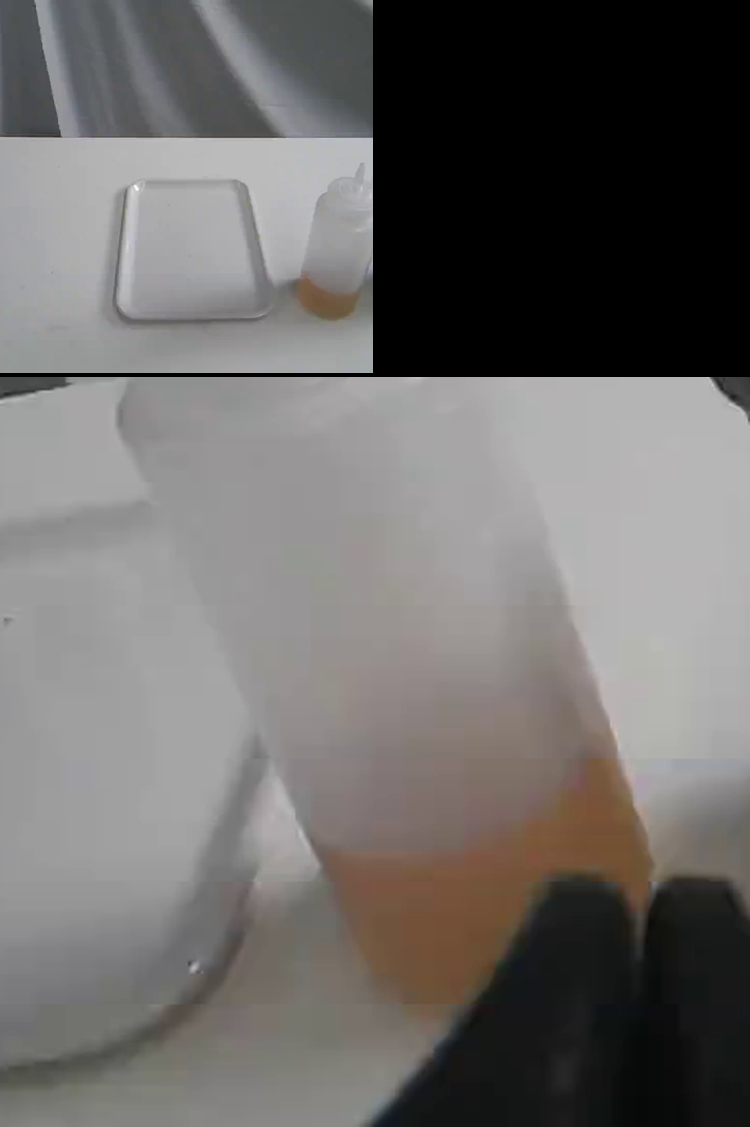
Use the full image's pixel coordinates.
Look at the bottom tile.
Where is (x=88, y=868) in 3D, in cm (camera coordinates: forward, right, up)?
(47.1, -7.4, -3.0)

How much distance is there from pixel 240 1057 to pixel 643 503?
0.238 m

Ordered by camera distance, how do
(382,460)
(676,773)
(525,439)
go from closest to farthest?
(382,460)
(676,773)
(525,439)

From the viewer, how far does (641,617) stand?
492 millimetres

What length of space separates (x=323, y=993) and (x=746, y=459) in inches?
9.75

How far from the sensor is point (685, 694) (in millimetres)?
457

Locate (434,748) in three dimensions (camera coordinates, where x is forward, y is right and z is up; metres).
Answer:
(0.342, 0.012, 0.001)

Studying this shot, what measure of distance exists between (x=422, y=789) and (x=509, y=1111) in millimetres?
257

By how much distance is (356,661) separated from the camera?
0.330 metres

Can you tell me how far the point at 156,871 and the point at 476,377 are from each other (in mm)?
188

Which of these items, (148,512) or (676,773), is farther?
(148,512)

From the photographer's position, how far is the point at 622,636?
19.21 inches

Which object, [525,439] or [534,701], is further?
[525,439]

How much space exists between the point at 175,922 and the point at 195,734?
0.271 ft

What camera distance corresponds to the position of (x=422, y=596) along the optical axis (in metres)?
0.327

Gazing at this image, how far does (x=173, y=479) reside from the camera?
0.320 m

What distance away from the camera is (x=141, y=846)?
47.3 centimetres

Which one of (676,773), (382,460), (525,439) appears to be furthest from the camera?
(525,439)

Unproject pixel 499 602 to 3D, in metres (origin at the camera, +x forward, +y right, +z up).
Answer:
(0.336, 0.024, 0.029)

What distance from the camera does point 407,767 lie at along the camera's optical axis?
1.123ft

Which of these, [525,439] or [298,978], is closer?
[298,978]

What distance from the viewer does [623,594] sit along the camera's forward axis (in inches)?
19.83

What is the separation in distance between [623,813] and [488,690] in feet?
0.209
